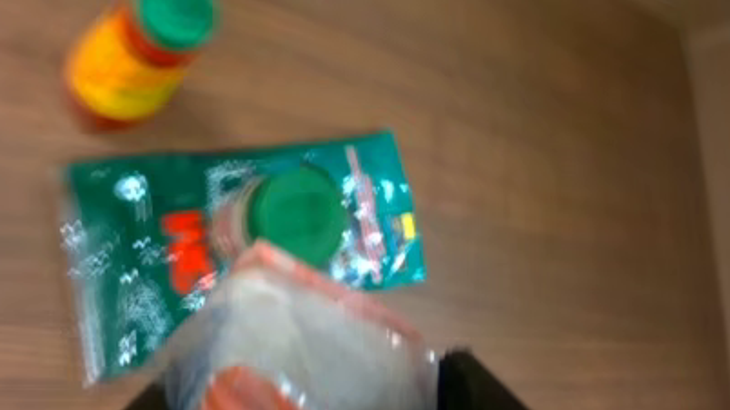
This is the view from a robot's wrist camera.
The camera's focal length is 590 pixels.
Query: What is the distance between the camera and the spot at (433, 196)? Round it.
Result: I'd estimate 23 inches.
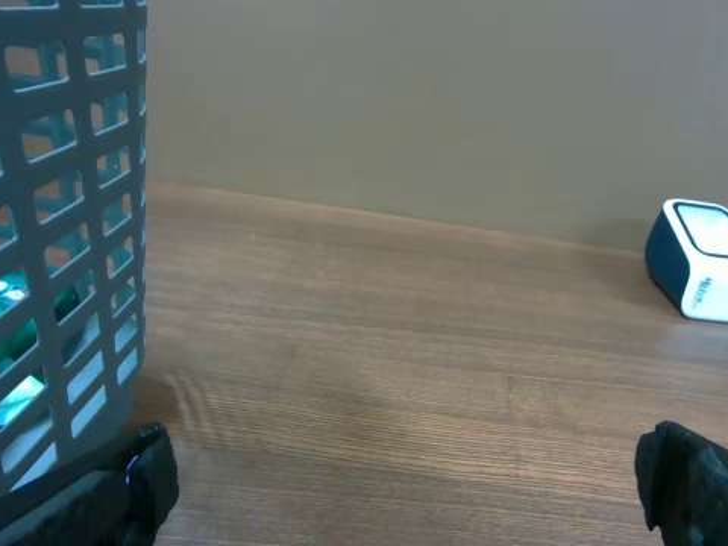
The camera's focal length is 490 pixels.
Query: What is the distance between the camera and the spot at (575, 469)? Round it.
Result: I'd estimate 12 inches.
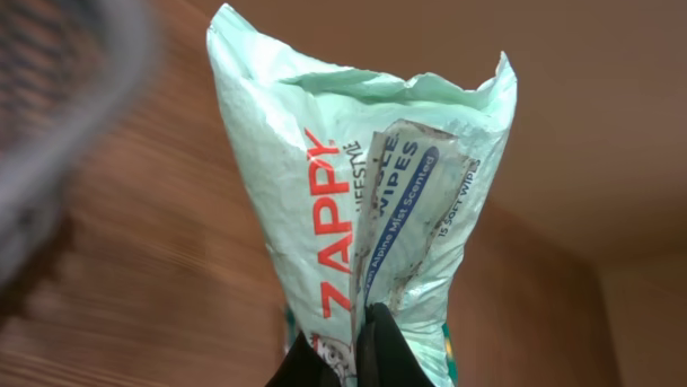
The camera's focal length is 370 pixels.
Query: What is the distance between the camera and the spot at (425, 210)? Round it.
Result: I'd estimate 4 inches.
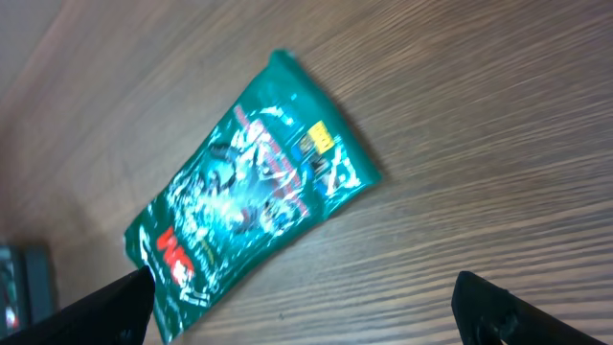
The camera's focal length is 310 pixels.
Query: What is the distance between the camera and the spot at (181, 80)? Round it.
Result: I'd estimate 13 inches.
